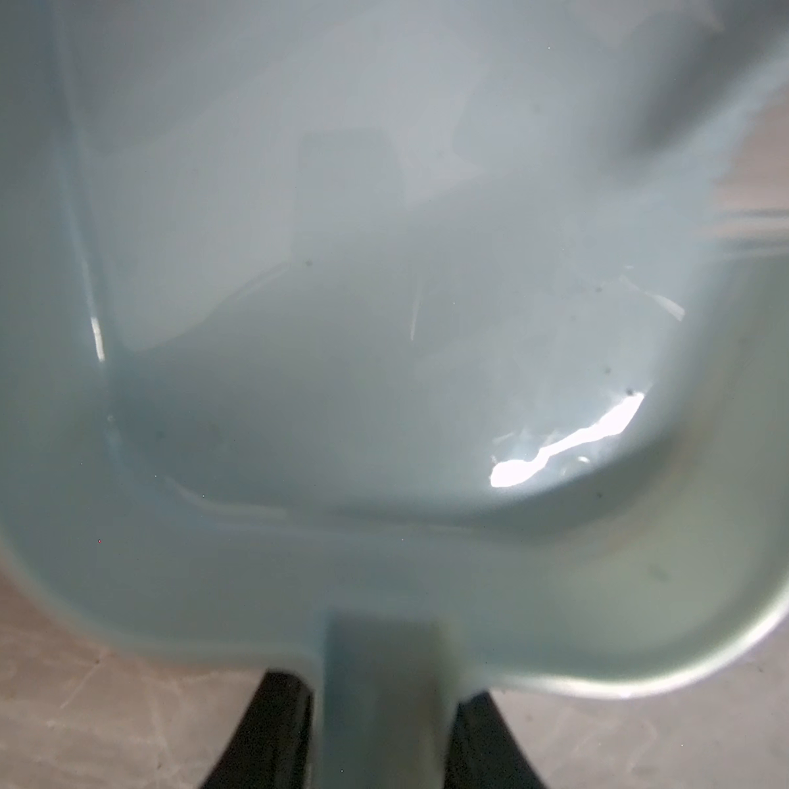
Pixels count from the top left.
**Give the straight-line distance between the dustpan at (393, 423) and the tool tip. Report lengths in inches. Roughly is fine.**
2 in.

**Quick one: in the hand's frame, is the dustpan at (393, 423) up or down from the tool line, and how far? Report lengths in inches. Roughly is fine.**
Up 2 in.

